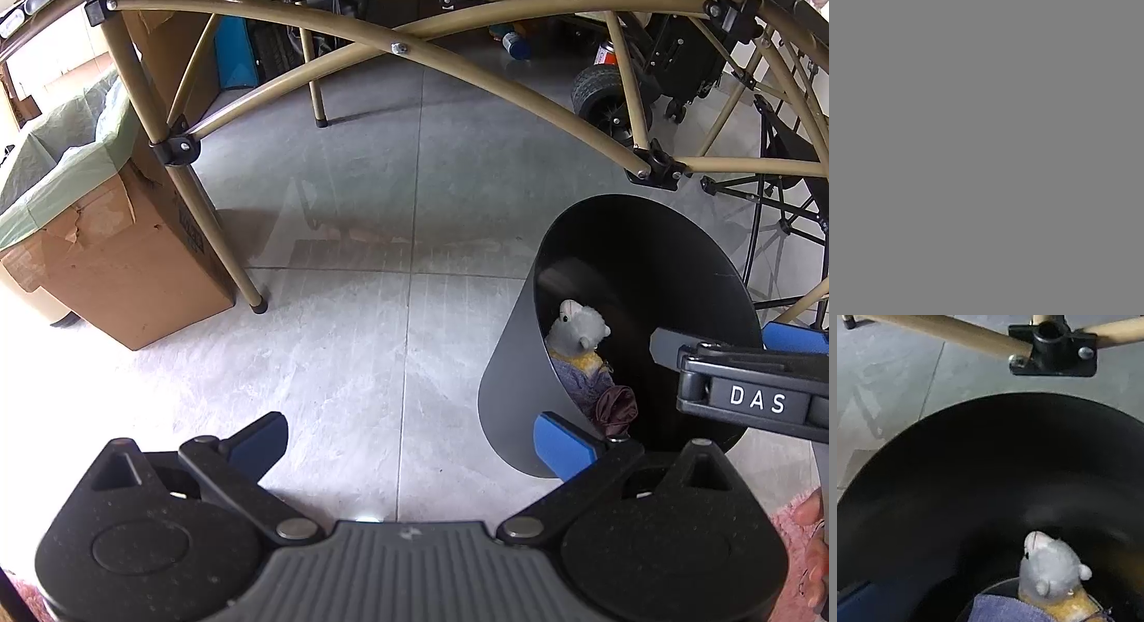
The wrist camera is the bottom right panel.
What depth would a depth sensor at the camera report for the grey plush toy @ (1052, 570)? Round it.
approx. 15 inches

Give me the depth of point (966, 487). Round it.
approx. 13 inches

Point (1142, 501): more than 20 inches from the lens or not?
no

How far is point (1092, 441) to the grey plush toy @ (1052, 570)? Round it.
approx. 5 inches

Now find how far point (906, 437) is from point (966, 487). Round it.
approx. 3 inches

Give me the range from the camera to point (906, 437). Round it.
approx. 10 inches

